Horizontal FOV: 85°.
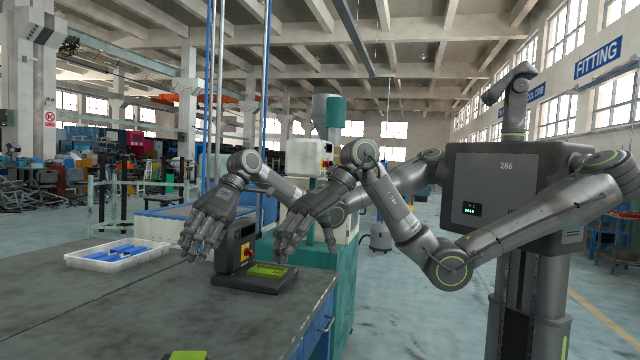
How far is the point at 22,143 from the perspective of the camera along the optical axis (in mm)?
9439

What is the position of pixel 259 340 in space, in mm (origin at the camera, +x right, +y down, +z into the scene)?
(-177, 471, 1018)

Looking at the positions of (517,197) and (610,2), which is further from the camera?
(610,2)

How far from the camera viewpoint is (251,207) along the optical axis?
8.982ft

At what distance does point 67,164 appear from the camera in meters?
8.938

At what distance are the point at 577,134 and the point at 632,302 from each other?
5488 mm

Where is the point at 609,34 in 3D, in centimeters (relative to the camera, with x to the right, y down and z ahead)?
(597.5, -300.3, 716.5)

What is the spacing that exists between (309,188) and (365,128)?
1559.39 inches

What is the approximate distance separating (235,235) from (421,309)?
2.517 metres

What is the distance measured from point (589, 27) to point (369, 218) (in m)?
6.750

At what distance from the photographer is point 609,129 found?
6720 millimetres

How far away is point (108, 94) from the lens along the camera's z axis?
73.155 ft

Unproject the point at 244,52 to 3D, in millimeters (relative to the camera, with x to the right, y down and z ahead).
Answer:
(-4293, -7250, 19738)

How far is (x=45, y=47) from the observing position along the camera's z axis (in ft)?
32.278

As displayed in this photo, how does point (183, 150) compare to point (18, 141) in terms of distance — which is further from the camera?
point (183, 150)

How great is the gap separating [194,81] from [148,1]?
3630 millimetres

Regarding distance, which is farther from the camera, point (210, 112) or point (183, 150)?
point (183, 150)

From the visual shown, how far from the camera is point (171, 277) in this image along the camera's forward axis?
4.838 feet

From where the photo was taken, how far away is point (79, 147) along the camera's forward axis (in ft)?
36.719

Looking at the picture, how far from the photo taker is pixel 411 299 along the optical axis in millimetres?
3533

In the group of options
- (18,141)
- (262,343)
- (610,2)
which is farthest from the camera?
(18,141)

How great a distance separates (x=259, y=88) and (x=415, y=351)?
93.264 ft

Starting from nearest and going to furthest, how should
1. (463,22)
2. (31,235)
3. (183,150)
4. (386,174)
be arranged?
(386,174), (31,235), (463,22), (183,150)
